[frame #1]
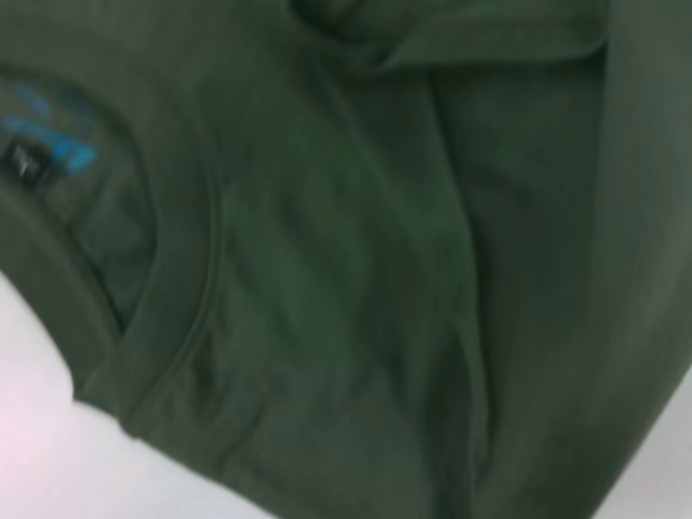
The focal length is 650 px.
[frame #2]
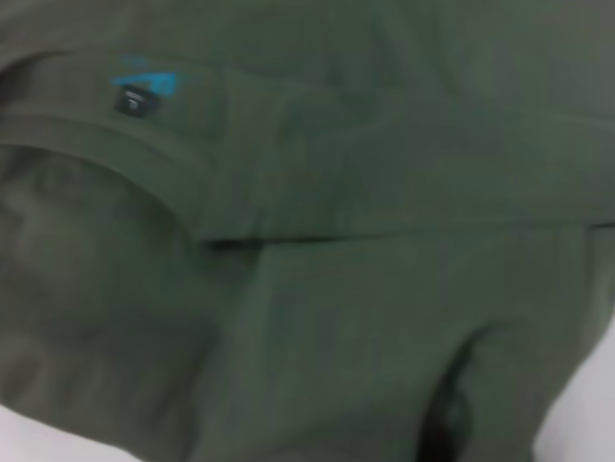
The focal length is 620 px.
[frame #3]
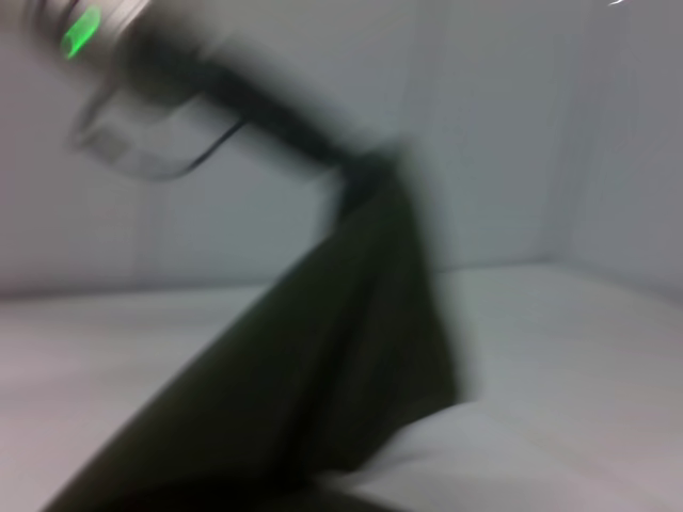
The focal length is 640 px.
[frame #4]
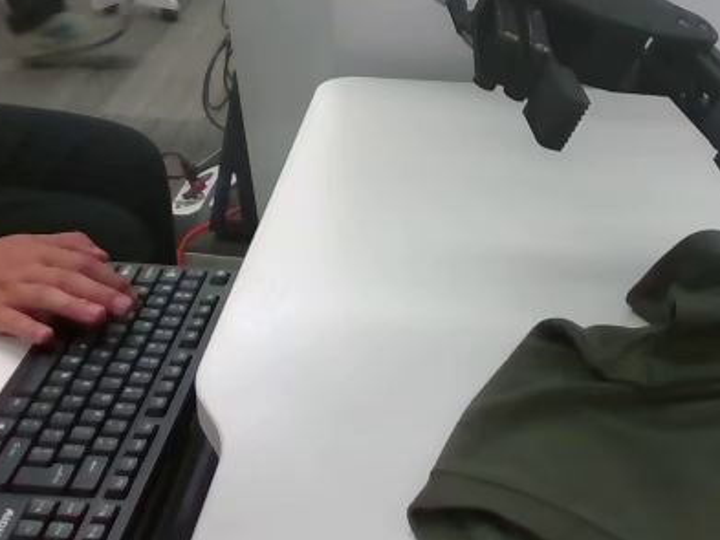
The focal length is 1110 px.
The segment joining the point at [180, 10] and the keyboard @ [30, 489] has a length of 248.7 centimetres.
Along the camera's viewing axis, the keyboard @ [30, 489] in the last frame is 70.2 centimetres out.
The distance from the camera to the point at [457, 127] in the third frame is 96.6 centimetres.
